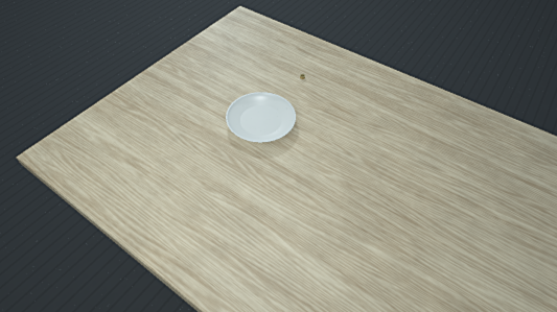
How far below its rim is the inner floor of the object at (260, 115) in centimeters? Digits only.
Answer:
1.4
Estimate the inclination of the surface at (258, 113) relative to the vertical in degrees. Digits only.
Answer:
90
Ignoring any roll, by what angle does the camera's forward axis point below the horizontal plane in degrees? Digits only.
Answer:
52
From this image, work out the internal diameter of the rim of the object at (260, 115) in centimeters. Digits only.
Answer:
15.0
